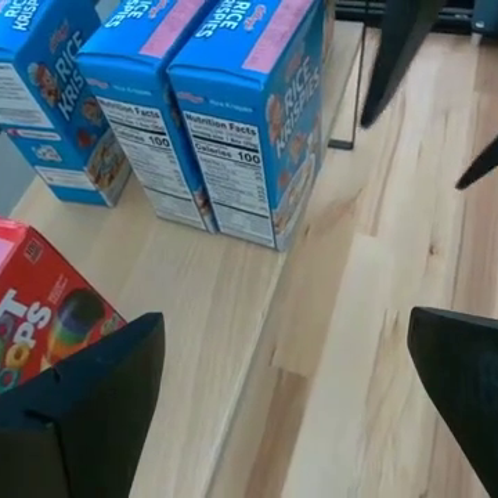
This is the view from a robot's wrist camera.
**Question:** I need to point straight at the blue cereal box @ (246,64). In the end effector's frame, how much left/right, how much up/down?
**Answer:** left: 0.009 metres, up: 0.065 metres

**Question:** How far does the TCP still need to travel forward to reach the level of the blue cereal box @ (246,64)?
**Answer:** 0.095 metres

